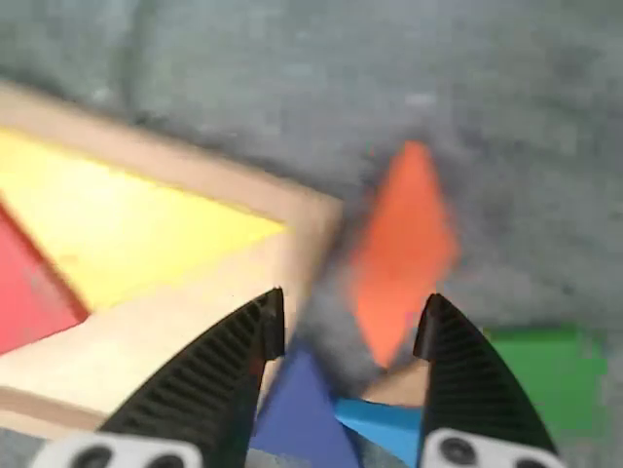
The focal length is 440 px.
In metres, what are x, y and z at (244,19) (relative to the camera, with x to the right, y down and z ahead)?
(-0.016, -0.055, 0.116)

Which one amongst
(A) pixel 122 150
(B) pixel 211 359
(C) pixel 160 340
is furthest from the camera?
(C) pixel 160 340

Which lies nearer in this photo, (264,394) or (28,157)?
(28,157)

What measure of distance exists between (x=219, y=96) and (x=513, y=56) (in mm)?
80

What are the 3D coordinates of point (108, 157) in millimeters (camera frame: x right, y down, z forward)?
(-55, -20, 123)

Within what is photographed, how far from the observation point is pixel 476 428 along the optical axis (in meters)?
0.079

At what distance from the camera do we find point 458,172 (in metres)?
0.131

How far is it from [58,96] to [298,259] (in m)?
0.082

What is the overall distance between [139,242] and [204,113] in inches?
1.68

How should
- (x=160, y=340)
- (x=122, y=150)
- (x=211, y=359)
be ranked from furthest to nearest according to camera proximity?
(x=160, y=340), (x=122, y=150), (x=211, y=359)

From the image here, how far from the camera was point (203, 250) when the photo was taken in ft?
0.436

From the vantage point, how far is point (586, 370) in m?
0.147

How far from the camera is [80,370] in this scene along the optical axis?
0.521ft

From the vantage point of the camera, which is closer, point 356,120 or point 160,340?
point 356,120

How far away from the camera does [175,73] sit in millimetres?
122

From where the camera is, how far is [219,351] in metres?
0.098

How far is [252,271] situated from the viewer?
0.139m

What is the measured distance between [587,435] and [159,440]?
16.0cm

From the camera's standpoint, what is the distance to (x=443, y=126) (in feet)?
0.413

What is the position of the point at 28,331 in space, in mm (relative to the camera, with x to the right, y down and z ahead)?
(-90, 33, 144)

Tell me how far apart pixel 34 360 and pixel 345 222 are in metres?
0.121
